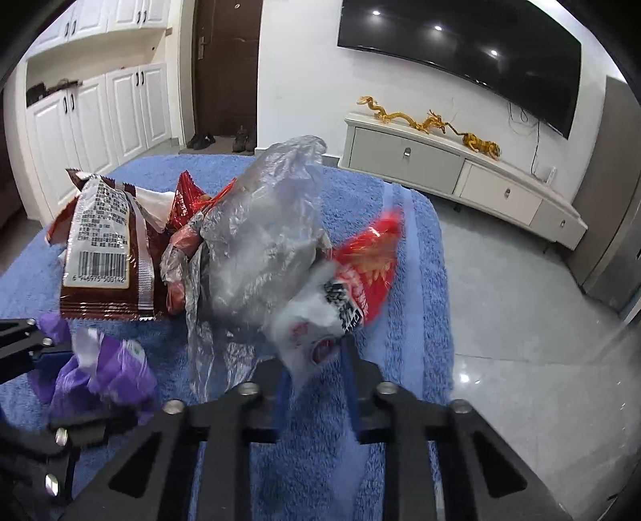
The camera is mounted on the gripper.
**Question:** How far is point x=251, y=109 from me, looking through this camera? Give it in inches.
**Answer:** 69 inches

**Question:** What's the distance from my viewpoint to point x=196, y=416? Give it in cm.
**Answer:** 6 centimeters

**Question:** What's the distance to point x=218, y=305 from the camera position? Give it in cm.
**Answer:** 11 centimeters

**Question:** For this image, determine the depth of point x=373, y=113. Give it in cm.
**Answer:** 116 centimeters

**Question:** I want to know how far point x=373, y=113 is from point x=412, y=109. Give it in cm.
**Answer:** 23 centimeters

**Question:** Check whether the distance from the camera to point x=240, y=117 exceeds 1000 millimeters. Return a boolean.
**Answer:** true

